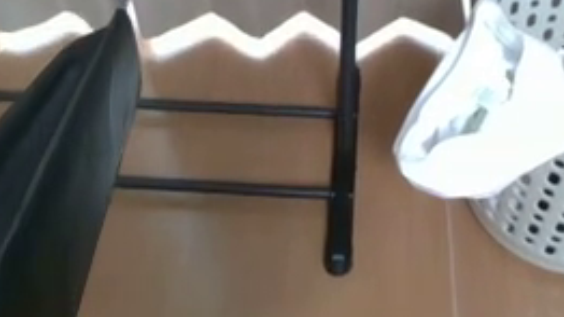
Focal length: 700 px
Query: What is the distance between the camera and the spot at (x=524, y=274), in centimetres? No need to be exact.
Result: About 103 centimetres.
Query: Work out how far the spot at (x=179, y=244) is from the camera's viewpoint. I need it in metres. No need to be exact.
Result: Roughly 1.09 metres.
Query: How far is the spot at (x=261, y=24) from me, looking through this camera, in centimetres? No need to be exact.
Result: The spot at (x=261, y=24) sits about 129 centimetres away.
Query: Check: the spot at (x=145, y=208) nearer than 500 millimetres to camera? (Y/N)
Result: N
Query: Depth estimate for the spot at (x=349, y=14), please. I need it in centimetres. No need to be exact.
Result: 90 centimetres.
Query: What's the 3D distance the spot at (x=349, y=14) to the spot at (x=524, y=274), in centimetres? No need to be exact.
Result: Close to 47 centimetres.
